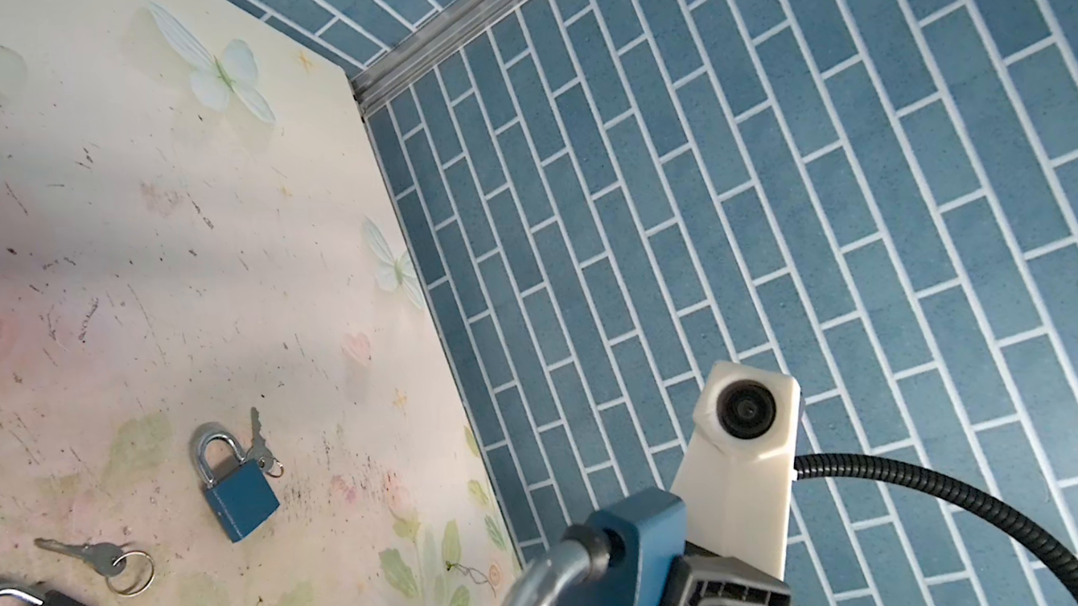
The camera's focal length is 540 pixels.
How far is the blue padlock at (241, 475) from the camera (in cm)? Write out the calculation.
Physical span ≈ 6.6 cm
Edge pixels: (216, 423), (263, 521)
Span in pixels = sqrt((263 - 216)^2 + (521 - 423)^2) = 109 px
Depth = focal length * physical span / span in pixels = 540 * 6.6 / 109 = 32.7 cm
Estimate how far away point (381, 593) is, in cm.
42.8
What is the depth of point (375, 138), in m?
0.750
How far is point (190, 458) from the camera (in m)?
0.330
